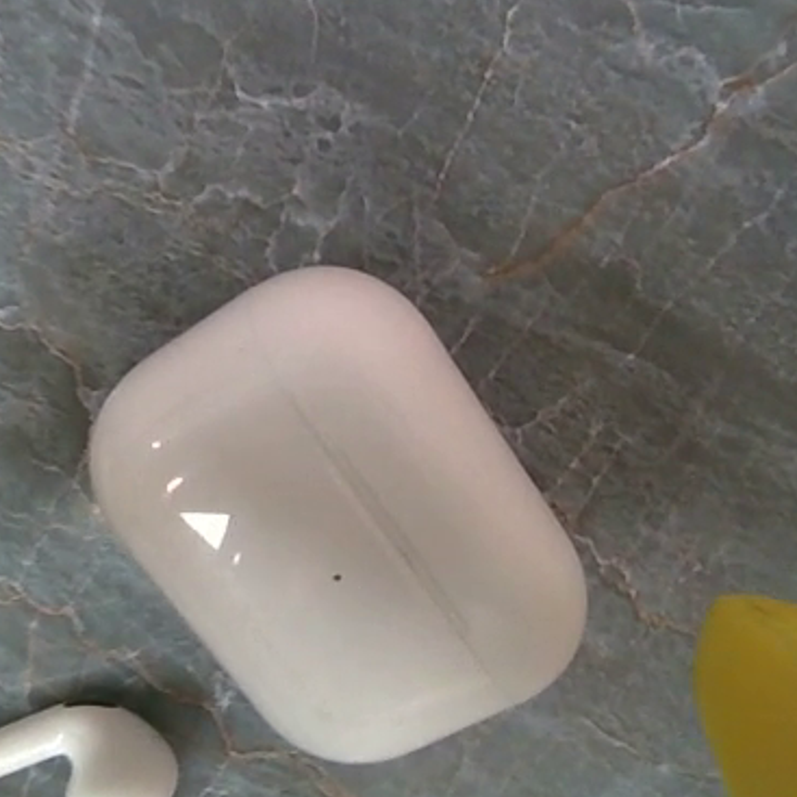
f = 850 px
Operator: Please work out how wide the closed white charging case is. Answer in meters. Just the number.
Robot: 0.043
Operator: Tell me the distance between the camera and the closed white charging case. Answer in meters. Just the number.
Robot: 0.091
